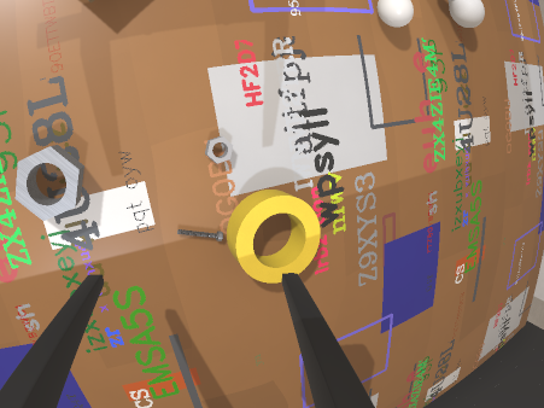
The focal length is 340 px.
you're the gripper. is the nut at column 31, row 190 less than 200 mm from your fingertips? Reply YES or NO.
YES
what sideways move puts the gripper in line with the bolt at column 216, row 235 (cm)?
Right: 1.0 cm
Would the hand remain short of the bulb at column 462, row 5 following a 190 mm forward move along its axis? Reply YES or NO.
NO
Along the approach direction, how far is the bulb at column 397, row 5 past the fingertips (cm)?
8.5 cm
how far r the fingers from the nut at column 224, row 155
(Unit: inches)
3.0 in
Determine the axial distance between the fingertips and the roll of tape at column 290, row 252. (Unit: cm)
6.3 cm
